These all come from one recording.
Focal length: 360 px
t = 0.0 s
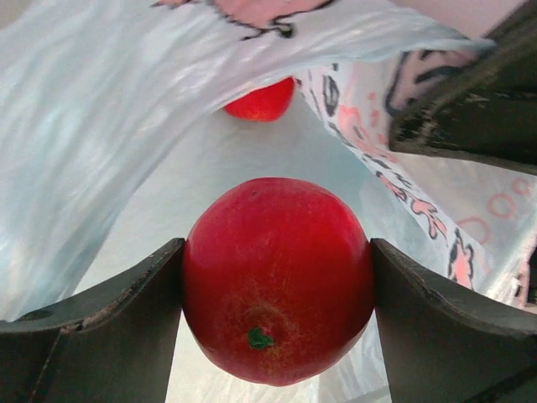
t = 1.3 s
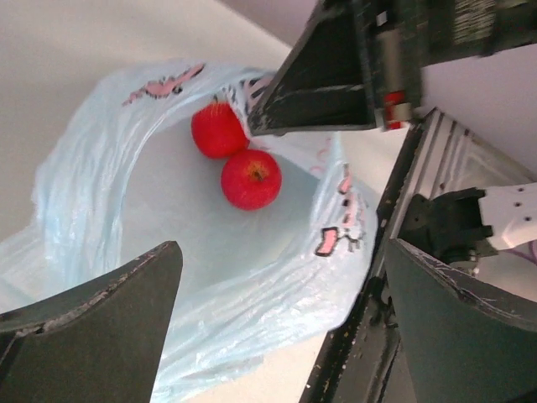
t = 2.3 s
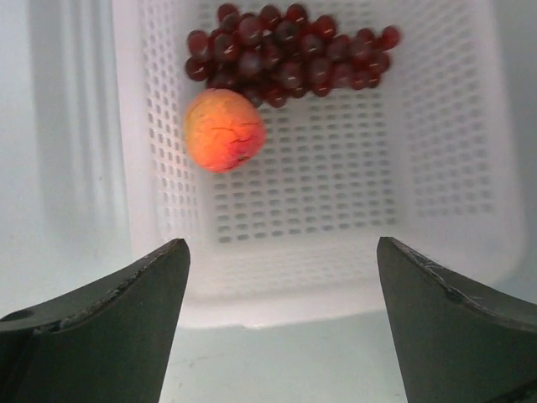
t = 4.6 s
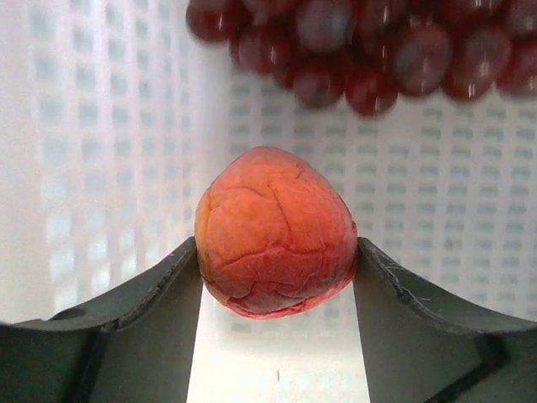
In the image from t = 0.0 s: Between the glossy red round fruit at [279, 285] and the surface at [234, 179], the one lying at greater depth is the surface at [234, 179].
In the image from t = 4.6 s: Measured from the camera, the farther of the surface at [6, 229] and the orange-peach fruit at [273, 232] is the surface at [6, 229].
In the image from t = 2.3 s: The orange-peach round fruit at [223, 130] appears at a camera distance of 0.27 meters.
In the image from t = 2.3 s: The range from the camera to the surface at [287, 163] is 0.34 meters.
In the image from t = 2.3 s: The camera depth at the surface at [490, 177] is 0.26 meters.
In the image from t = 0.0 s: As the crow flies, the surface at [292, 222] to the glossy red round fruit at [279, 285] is 0.02 meters.
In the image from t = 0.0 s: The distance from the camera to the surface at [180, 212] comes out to 0.35 meters.
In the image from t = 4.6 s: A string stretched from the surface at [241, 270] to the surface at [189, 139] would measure 0.07 meters.
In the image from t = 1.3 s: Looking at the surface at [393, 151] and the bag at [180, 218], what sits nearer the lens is the bag at [180, 218].
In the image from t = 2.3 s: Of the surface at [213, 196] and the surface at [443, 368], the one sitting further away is the surface at [213, 196].
